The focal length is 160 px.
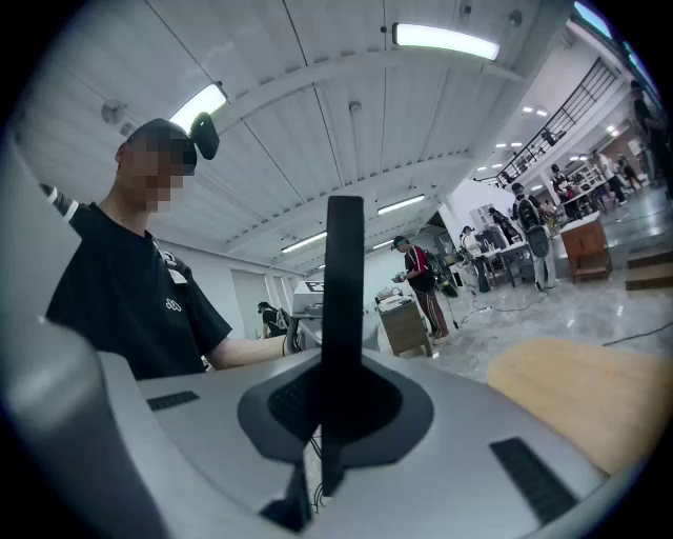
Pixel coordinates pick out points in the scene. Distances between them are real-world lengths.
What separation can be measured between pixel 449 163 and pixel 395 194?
4.249ft

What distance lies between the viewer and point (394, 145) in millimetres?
1936

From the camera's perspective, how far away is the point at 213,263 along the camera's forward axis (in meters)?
2.62

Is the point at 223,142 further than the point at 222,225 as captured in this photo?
No

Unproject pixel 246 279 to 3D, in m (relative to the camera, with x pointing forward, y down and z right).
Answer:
(3.468, 0.249, -2.207)

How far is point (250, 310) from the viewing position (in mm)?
3254

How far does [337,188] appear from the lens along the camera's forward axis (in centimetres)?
256.8

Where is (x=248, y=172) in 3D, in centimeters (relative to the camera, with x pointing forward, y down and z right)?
(162.3, -119.3, -111.4)

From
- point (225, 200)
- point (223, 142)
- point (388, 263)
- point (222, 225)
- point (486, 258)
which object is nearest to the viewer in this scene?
point (223, 142)

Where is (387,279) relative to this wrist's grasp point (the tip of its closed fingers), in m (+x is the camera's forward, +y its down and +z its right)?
(4.305, 0.245, 1.382)

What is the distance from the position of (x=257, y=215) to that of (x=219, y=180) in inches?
37.78

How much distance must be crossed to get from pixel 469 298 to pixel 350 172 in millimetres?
3545

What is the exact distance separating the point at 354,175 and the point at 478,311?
310.6 centimetres

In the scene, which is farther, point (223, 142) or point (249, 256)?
point (249, 256)

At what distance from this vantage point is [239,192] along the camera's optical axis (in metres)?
1.84

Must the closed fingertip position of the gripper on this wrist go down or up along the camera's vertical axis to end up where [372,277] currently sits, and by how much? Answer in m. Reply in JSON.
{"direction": "down", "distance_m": 0.186}

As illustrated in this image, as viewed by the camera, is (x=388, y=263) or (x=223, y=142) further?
(x=388, y=263)

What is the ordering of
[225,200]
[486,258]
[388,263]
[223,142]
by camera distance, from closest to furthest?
1. [223,142]
2. [225,200]
3. [486,258]
4. [388,263]

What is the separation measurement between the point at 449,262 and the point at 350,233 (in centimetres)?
535.6

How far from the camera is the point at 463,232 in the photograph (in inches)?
121.53

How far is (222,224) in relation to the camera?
226.9 centimetres

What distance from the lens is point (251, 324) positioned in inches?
122.05

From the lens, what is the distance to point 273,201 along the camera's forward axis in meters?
2.31

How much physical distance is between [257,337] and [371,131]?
4.19 m

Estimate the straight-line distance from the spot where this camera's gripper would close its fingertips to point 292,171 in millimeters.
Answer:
2328

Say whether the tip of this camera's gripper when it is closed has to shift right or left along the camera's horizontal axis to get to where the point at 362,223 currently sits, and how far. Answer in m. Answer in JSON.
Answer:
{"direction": "right", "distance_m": 0.019}

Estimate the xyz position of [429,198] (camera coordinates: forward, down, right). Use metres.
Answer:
(3.884, -1.975, 2.523)
